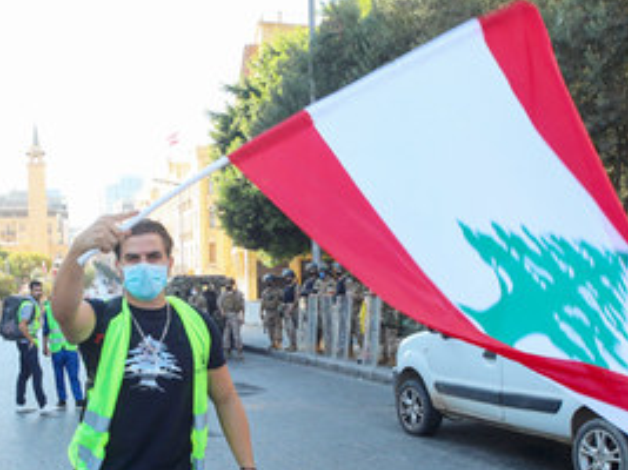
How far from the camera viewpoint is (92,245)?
246cm

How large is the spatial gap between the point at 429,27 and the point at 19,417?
11750 mm

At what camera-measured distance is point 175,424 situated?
2819 mm

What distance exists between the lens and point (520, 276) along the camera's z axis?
3130mm

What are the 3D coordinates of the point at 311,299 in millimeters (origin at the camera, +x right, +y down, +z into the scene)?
(-95, 1407, 18182)

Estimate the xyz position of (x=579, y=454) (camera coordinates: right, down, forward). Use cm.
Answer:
(199, 168, 664)

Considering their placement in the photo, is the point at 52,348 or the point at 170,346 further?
the point at 52,348

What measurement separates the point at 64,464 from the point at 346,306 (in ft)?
32.1

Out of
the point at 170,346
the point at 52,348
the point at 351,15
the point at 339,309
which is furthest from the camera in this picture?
the point at 351,15

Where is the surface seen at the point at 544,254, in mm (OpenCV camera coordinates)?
(798, 81, 3135)

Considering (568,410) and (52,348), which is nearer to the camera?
(568,410)

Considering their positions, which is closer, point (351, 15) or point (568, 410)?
point (568, 410)

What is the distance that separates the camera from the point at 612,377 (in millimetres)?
3004

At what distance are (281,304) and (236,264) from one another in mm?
45046

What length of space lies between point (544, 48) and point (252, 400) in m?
9.10

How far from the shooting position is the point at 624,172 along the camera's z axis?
16301 mm

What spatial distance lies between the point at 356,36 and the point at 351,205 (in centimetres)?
1819

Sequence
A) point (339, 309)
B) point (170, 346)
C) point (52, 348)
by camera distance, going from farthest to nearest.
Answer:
point (339, 309) > point (52, 348) > point (170, 346)

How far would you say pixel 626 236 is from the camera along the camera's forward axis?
3134 mm

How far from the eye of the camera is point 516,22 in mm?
3246

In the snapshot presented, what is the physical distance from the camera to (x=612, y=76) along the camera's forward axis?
14992mm

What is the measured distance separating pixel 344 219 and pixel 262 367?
13959 mm

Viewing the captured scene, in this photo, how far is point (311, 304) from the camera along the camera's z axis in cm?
1819
